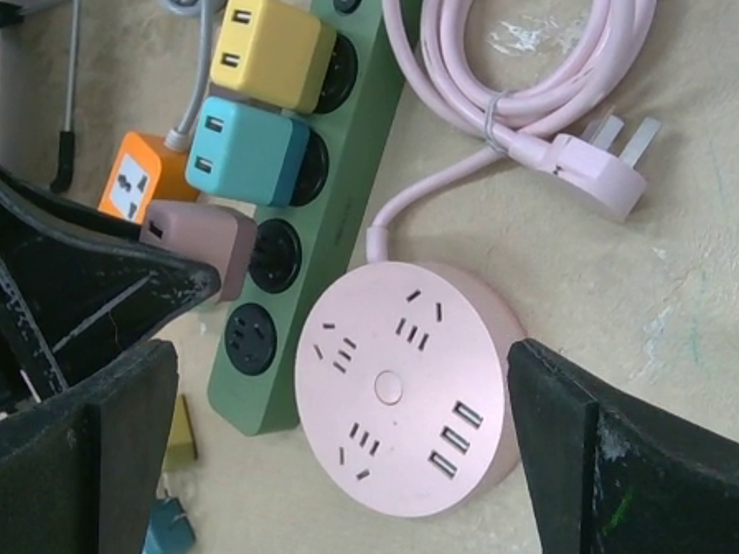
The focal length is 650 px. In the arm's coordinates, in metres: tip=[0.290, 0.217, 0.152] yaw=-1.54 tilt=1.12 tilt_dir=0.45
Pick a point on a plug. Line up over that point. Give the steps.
Plug: at (246, 154)
Where the gripper would land: (573, 344)
Gap right in the picture ≈ -0.111 m
Gap up in the picture ≈ 0.081 m
Picture right, in the arm's axes = (cos(yaw), sin(yaw)) = (cos(-1.54), sin(-1.54)) = (0.031, -1.000)
Picture up, in the arm's axes = (-sin(yaw), cos(yaw)) = (1.000, 0.031)
Move = gap right · picture right + gap up · picture up = -0.111 · (0.031, -1.000) + 0.081 · (1.000, 0.031) = (0.078, 0.114) m
Goal = tip + move = (0.290, 0.217) + (0.078, 0.114) = (0.368, 0.331) m
Distance to move = √(0.078² + 0.114²) = 0.138 m
Already lined up (within 0.02 m)? 0.138 ≥ 0.02, so no
